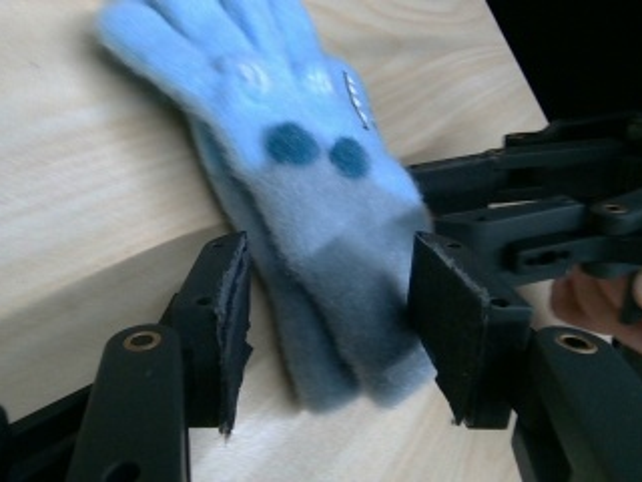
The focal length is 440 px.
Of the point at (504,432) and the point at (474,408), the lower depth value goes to the point at (474,408).
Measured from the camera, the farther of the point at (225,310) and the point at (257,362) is the point at (257,362).
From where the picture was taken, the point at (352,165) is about 12cm away.
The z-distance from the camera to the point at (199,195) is 11cm.
